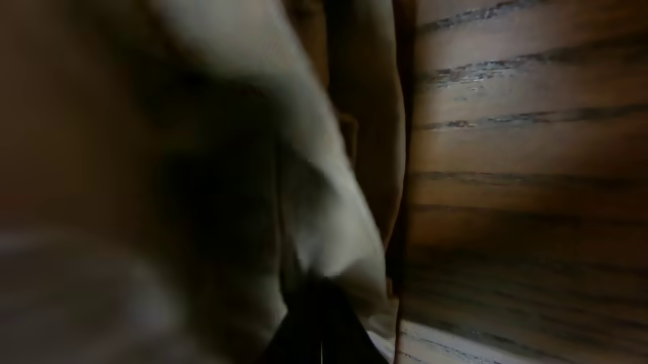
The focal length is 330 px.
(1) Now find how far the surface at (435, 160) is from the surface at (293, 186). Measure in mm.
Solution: A straight line from the surface at (293, 186) to the surface at (435, 160) would be 36mm long.
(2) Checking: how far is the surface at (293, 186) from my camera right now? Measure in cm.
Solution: In camera coordinates, the surface at (293, 186) has a depth of 9cm.
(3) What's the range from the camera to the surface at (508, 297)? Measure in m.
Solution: The surface at (508, 297) sits 0.07m from the camera.
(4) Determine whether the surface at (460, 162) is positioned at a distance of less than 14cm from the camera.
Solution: yes
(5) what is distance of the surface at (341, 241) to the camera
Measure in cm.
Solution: In camera coordinates, the surface at (341, 241) has a depth of 8cm.
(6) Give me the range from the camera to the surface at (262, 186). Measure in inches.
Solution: Measured from the camera, the surface at (262, 186) is 4in away.
